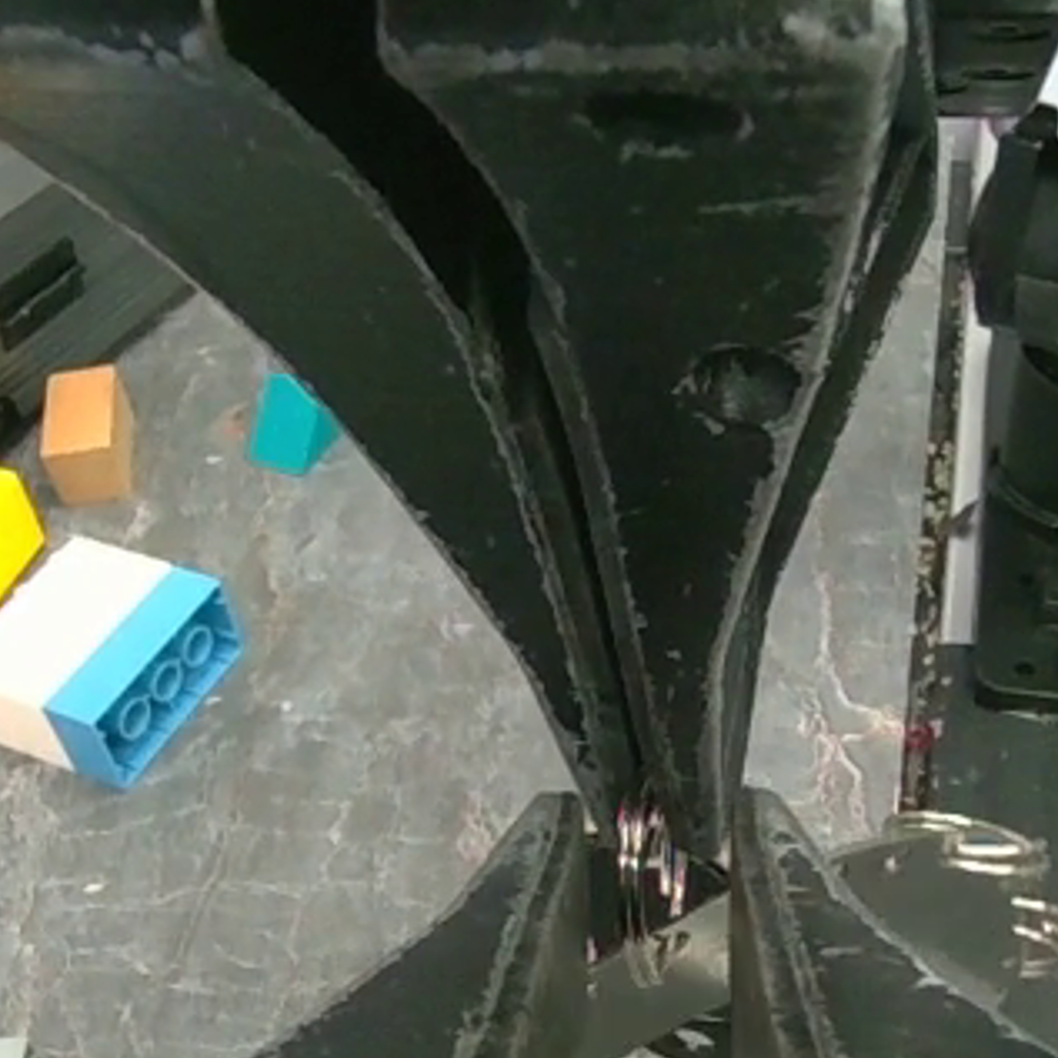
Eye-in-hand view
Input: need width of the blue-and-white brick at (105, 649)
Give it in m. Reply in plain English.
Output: A grasp on the blue-and-white brick at (105, 649) requires a jaw opening of about 0.073 meters.
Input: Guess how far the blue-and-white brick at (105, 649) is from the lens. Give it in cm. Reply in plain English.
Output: The estimated depth of the blue-and-white brick at (105, 649) from the camera is 43.2 centimeters.
